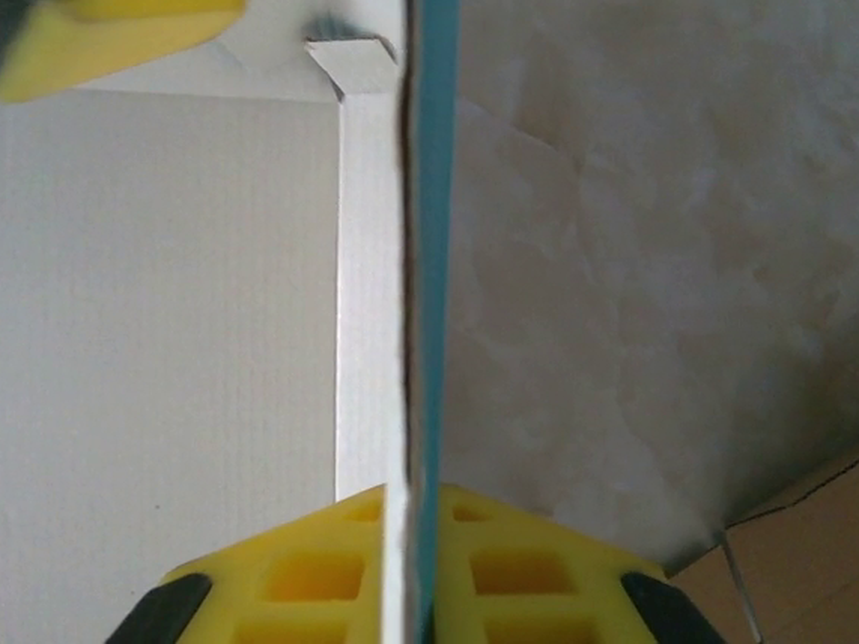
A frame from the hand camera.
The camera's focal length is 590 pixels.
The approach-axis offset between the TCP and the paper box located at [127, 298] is 11cm.
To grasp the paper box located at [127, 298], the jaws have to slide left.
